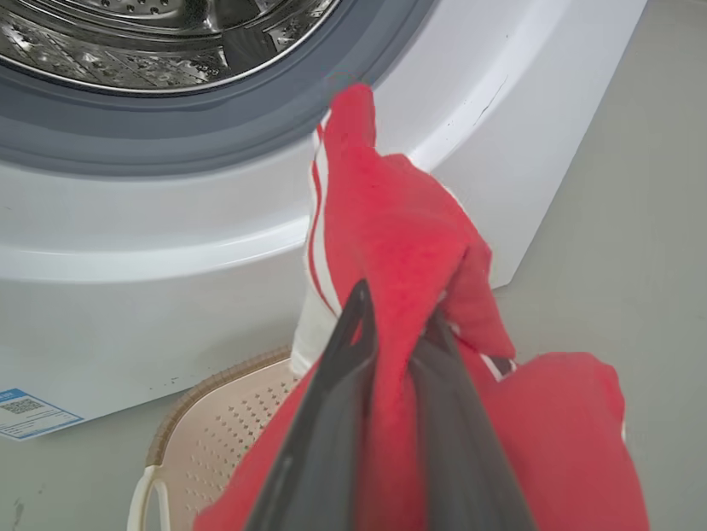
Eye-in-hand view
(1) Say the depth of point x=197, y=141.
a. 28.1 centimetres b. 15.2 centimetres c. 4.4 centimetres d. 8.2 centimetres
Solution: a.
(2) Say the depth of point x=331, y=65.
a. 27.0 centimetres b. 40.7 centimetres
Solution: a.
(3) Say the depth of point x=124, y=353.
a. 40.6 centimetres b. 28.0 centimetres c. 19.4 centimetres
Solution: a.
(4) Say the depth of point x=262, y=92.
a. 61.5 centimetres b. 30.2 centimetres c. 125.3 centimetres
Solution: b.
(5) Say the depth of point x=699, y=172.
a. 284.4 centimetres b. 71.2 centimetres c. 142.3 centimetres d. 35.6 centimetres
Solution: b.
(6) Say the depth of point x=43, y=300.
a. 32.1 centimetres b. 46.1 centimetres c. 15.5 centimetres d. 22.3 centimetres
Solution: a.
